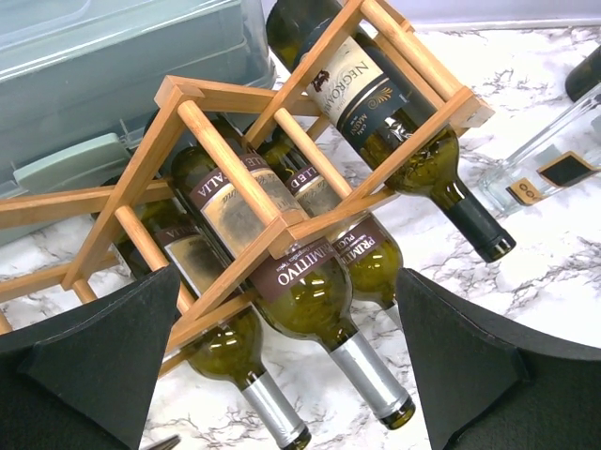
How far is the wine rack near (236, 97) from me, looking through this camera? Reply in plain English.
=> Looking through the camera, the wine rack near (236, 97) is about 10.6 in away.
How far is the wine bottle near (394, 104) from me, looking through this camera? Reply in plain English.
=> The wine bottle near (394, 104) appears at a camera distance of 11.7 in.
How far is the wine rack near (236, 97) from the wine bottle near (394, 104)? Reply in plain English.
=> Between the wine rack near (236, 97) and the wine bottle near (394, 104), the distance is 5.0 in.
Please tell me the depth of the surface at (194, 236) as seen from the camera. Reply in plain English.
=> The range from the camera to the surface at (194, 236) is 13.2 in.
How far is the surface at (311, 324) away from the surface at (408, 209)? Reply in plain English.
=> Going straight from the surface at (311, 324) to the surface at (408, 209) covers 10.6 in.
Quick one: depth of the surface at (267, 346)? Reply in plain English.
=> In this image, the depth of the surface at (267, 346) is roughly 16.2 in.
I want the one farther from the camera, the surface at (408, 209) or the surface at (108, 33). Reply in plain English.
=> Out of the surface at (408, 209) and the surface at (108, 33), the one further from the camera is the surface at (408, 209).
